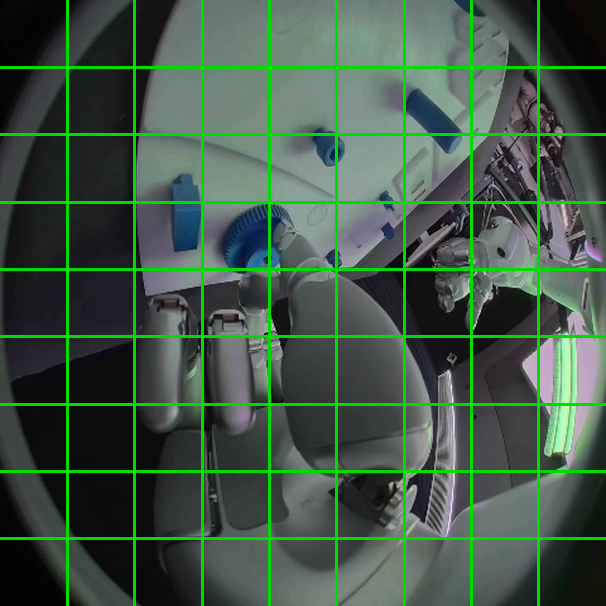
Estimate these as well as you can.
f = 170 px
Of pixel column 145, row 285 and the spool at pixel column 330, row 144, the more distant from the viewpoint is pixel column 145, row 285.
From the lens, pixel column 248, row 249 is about 11.7 centimeters away.
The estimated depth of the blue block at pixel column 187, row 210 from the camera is 5.8 centimeters.
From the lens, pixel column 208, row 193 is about 8.2 centimeters away.
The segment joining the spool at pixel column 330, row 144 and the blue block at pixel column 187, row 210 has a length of 6.8 centimeters.
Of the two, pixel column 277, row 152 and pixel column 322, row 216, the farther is pixel column 322, row 216.
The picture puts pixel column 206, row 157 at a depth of 6.5 centimeters.
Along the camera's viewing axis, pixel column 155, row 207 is 6.9 centimeters out.
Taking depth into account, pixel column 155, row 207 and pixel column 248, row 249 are 6.5 centimeters apart.
